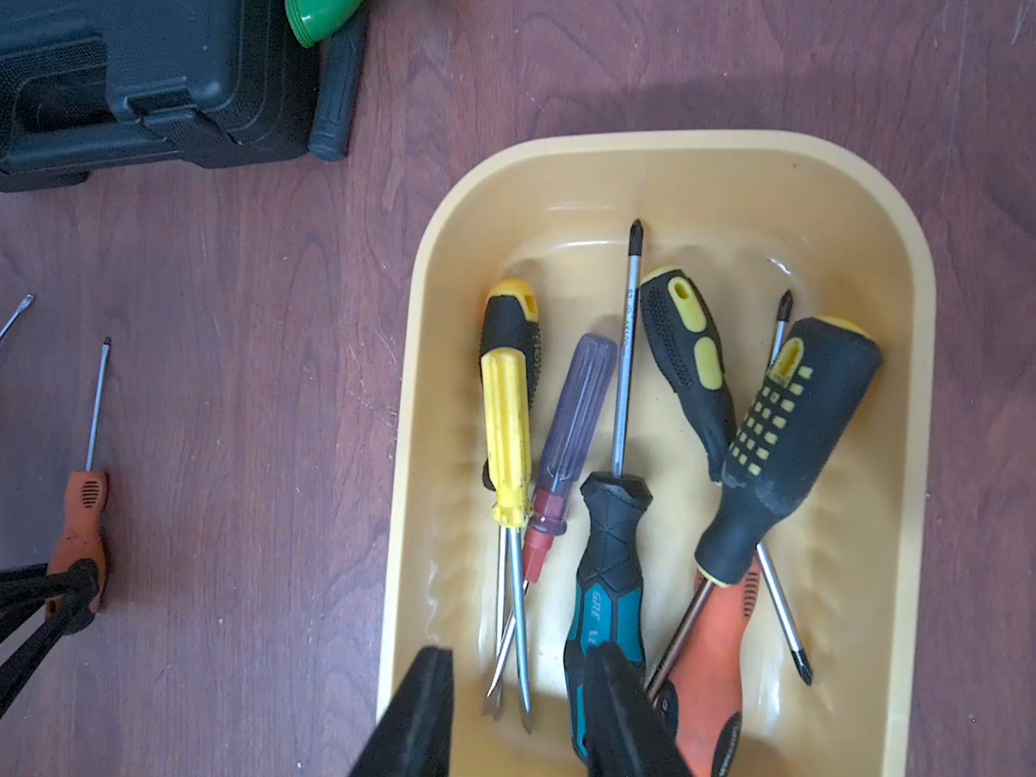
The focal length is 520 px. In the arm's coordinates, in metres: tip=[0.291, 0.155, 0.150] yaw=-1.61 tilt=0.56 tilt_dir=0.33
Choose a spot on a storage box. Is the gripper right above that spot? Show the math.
Storage box: pixel (916, 410)
Where the gripper would land: (589, 536)
Gap right in the image: about 0.098 m
Gap up in the image: about 0.047 m
Image right, in the arm's axes = (cos(yaw), sin(yaw)) = (cos(-1.61), sin(-1.61)) = (-0.039, -0.999)
Image up, in the arm's axes = (-sin(yaw), cos(yaw)) = (0.999, -0.039)
Move = gap right * image right + gap up * image up = 0.098 * (-0.039, -0.999) + 0.047 * (0.999, -0.039) = (0.043, -0.100) m
Target = tip + move = (0.291, 0.155) + (0.043, -0.100) = (0.334, 0.055) m
Length of the move = sqrt(0.043^2 + (-0.100)^2) = 0.109 m
Lined up (within 0.02 m)? 0.109 >= 0.02, so no
